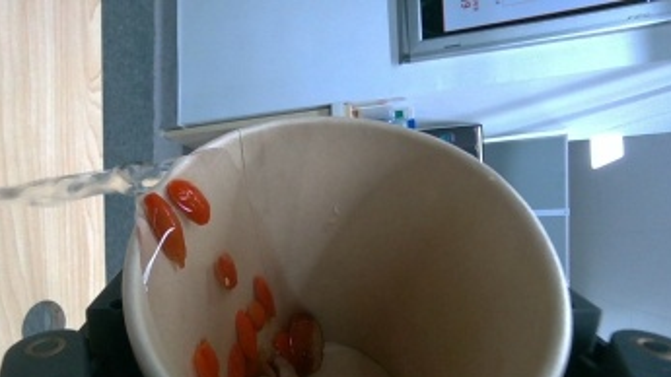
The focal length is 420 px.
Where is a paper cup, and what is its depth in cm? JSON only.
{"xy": [393, 239], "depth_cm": 11.5}
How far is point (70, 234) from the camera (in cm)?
43.7
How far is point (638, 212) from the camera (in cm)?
222.6
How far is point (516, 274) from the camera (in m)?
0.080
